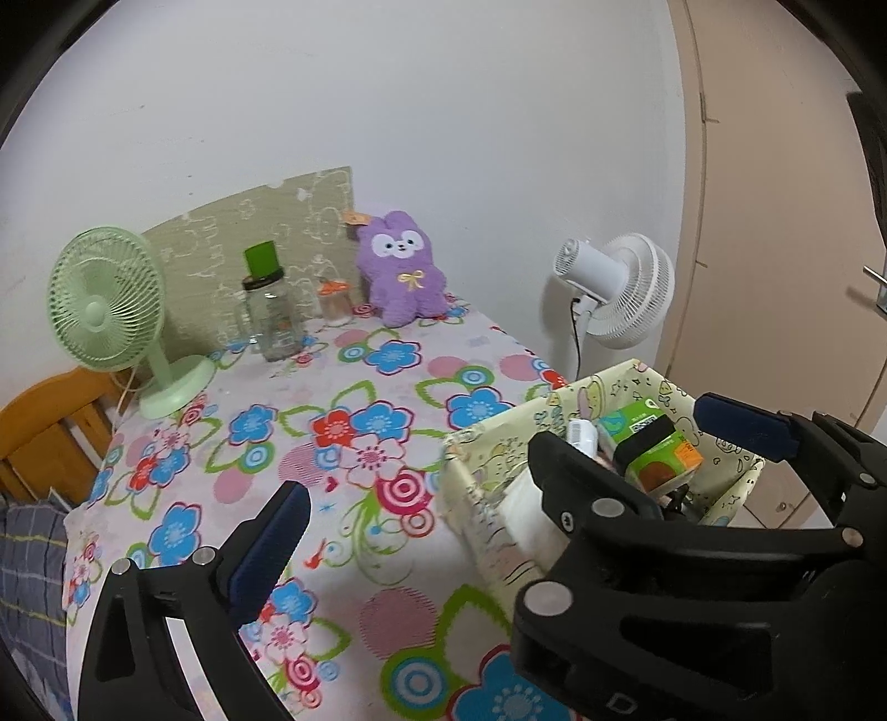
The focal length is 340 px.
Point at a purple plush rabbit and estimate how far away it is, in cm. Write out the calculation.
Position in the image: (395, 261)
Opposite edges: (368, 280), (432, 257)
Size in the image = √((432 - 368)² + (280 - 257)²) = 68 px
Actual size ≈ 11.8 cm
Distance = focal length · actual size / size in the image = 340 · 11.8 / 68 = 59.0 cm
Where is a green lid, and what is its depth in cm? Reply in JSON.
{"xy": [263, 261], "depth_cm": 43.6}
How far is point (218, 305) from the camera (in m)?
0.544
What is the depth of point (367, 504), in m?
0.293
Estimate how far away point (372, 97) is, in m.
0.453
